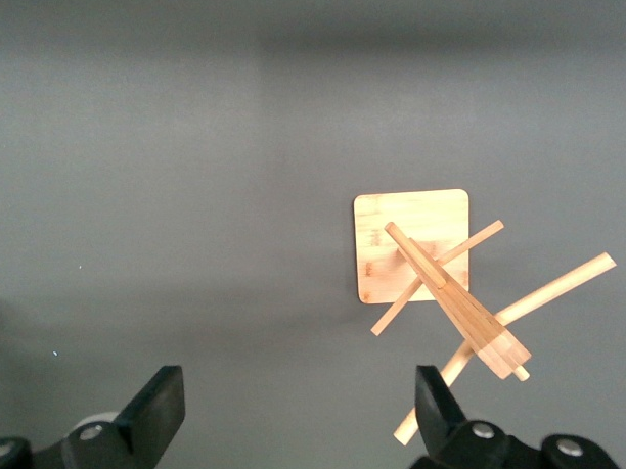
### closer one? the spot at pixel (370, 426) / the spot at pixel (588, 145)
The spot at pixel (588, 145).

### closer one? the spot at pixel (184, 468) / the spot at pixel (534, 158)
The spot at pixel (534, 158).

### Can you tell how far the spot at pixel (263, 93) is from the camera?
0.555m.

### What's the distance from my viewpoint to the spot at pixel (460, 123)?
0.548m.

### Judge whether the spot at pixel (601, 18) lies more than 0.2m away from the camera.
Yes.

